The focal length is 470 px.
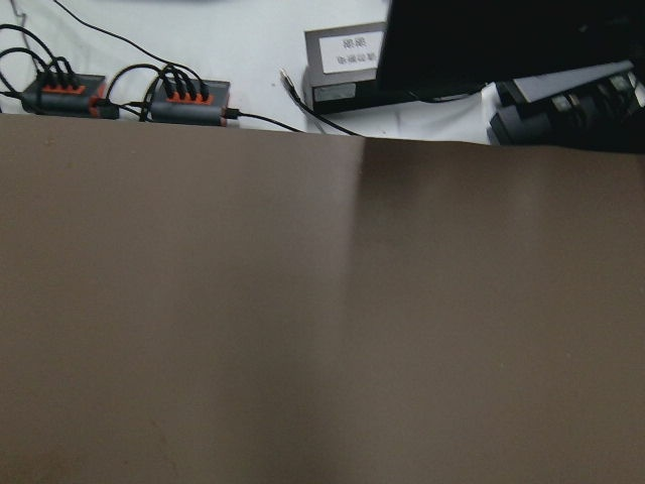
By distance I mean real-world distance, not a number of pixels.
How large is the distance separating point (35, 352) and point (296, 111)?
0.409 m

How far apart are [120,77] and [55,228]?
0.245 m

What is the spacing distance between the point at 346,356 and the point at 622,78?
0.462 metres

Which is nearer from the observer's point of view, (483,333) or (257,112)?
(483,333)

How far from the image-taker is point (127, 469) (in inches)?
16.80

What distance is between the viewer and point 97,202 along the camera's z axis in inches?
19.34

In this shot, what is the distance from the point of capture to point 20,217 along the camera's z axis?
489 mm

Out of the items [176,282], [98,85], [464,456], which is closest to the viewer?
[464,456]

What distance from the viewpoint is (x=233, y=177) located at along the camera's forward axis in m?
0.494

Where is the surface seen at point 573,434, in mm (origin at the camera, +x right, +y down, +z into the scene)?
(229, 177, 426)

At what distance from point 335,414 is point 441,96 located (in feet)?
1.397

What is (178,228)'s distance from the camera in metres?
0.482

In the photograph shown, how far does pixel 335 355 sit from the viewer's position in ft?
1.469

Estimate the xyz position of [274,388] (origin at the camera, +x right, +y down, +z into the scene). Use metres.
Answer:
(-0.046, 0.140, 0.441)

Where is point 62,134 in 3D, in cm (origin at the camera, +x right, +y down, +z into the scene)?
(-28.6, -11.6, 51.1)

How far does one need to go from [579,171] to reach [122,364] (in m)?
0.502

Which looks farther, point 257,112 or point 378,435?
point 257,112

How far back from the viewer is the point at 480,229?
0.475 m

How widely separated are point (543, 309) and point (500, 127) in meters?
0.244

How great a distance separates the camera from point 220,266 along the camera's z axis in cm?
47.1

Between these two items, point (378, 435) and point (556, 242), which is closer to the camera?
point (378, 435)

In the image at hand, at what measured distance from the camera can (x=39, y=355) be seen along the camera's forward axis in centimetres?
45.4

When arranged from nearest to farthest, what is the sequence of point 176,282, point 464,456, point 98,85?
point 464,456 < point 176,282 < point 98,85
